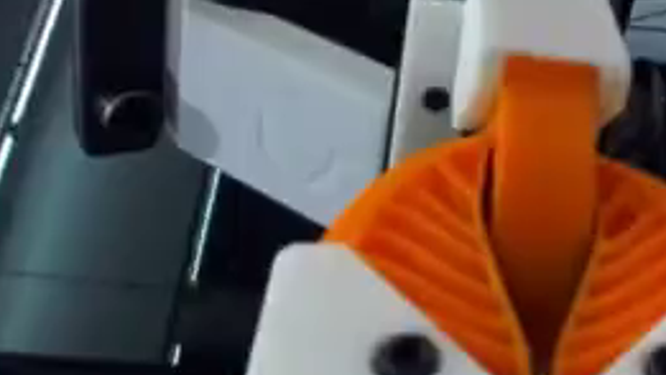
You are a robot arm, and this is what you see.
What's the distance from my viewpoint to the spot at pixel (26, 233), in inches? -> Close to 127.1 in.
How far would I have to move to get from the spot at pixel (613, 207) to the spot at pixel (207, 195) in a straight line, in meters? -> approx 3.203 m
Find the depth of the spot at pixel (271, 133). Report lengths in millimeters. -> 313 mm.
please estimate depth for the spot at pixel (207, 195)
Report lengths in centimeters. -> 332.4 cm from the camera.
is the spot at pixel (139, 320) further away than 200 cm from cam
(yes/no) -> Yes.
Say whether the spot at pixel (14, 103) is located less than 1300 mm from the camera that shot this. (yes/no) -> No.
